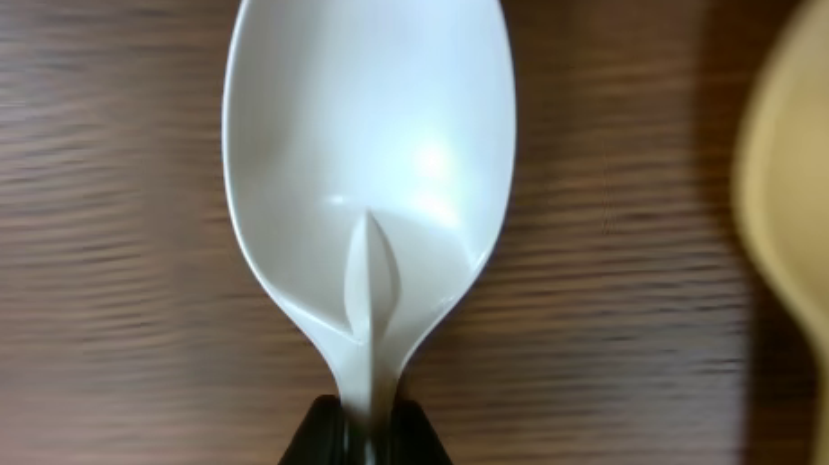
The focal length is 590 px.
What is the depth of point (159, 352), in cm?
10.2
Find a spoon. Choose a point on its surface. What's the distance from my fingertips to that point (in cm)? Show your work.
Where the fingertips would meet: pixel (364, 425), depth ≈ 9.5 cm
Spoon: pixel (368, 92), depth ≈ 8.4 cm
Ahead = object depth - fingertip depth = 8.4 - 9.5 = -1.1 cm
Right of the fingertips ≈ 0.1 cm
Down from the fingertips ≈ -5.2 cm
Distance = √(ahead² + right² + down²) = √((-1.1)² + 0.1² + (-5.2)²) = 5.3 cm
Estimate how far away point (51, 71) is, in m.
0.09
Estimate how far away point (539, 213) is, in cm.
9.0
